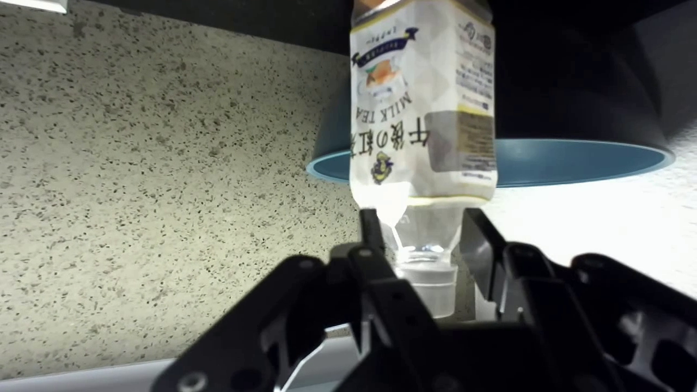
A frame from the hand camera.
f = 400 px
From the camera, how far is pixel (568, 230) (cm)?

Somewhere near 44.4 cm.

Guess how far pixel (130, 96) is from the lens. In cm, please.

It's about 38.4 cm away.

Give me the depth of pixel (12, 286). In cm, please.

It's roughly 33.5 cm from the lens.

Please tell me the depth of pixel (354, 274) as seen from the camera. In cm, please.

Maybe 11.7 cm.

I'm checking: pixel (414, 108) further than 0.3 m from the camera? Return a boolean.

False

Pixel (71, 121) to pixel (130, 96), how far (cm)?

Around 5.5 cm, point to point.

